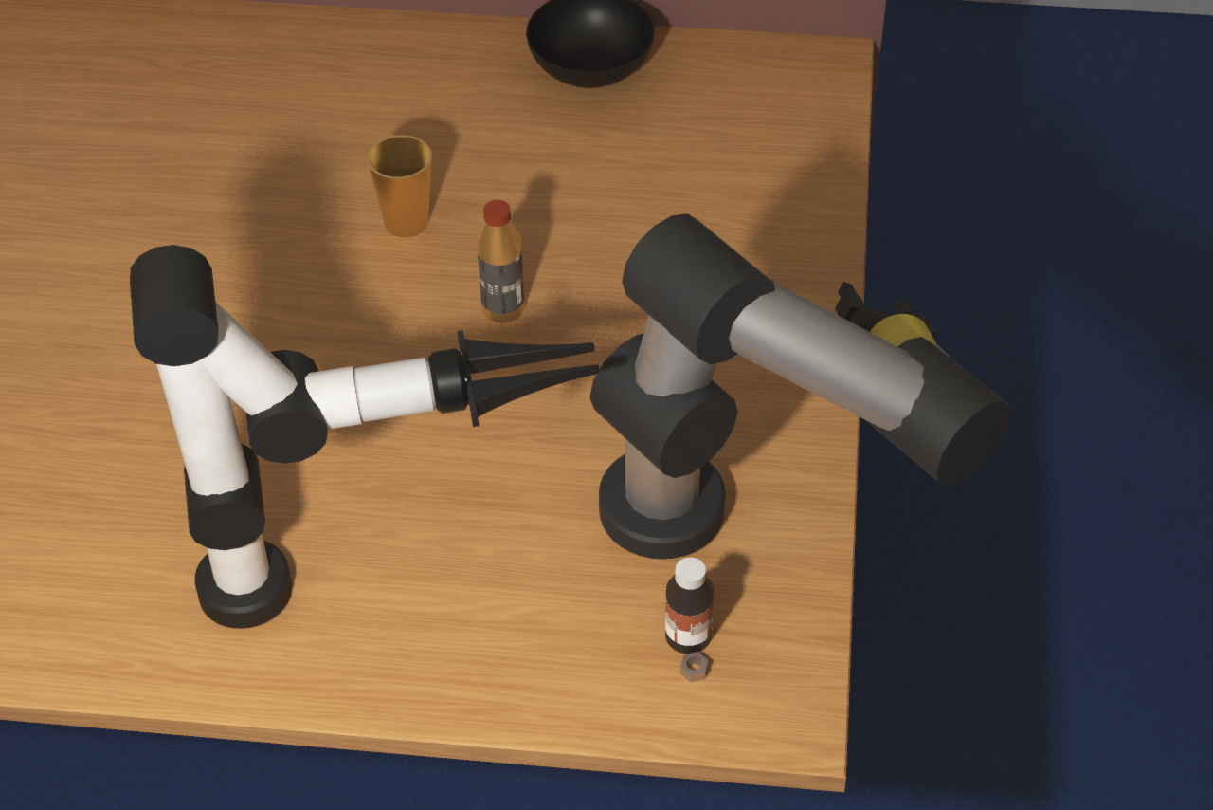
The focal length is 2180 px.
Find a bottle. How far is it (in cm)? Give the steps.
Position in the image: (689, 607)
Opposite edges: (665, 605), (713, 605)
Size in the image = 713 - 665 = 48 px
Physical size: about 4.7 cm
Distance from the camera = focal length * physical size / size in the image = 2180 * 4.7 / 48 = 213.5 cm
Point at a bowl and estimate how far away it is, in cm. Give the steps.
Position in the image: (590, 40)
Opposite edges: (528, 44), (651, 44)
Size in the image = 651 - 528 = 123 px
Physical size: about 16.0 cm
Distance from the camera = focal length * physical size / size in the image = 2180 * 16.0 / 123 = 283.6 cm
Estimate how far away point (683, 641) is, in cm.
220.7
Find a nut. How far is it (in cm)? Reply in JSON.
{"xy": [696, 660], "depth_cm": 220.8}
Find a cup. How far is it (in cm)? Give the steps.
Position in the image: (402, 183)
Opposite edges: (399, 136), (399, 236)
Size in the image = 236 - 136 = 100 px
Physical size: about 12.0 cm
Distance from the camera = focal length * physical size / size in the image = 2180 * 12.0 / 100 = 261.6 cm
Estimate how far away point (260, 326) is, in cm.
253.2
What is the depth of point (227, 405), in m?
2.048
